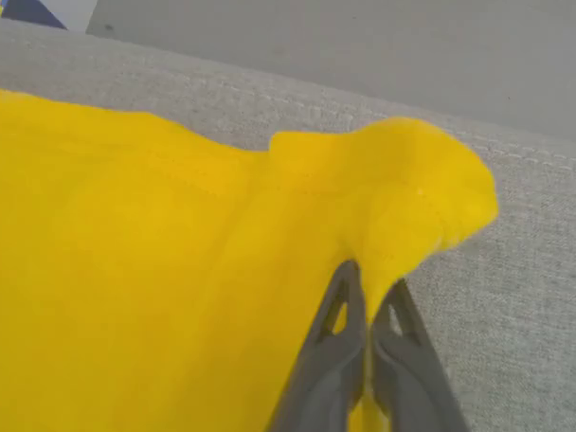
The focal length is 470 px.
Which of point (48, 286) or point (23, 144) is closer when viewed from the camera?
point (48, 286)

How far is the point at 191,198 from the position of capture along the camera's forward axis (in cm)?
18.6

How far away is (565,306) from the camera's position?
0.144 meters

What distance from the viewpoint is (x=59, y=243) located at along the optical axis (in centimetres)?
18.3

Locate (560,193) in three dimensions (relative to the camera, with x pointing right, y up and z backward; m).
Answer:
(0.096, 0.008, -0.153)

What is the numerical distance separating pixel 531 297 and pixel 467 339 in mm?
27

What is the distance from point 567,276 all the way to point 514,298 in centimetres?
2.1

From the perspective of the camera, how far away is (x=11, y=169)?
0.200 meters

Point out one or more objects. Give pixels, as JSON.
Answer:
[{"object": "garment", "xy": [406, 184]}]

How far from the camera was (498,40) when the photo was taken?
0.562m

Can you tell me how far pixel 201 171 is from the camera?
19.0cm

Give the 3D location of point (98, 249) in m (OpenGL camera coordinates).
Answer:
(-0.069, -0.013, -0.181)

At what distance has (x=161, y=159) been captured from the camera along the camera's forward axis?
193mm

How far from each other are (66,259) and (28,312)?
0.071 feet

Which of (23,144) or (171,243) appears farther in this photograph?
(23,144)

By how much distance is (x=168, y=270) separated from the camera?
0.572 ft
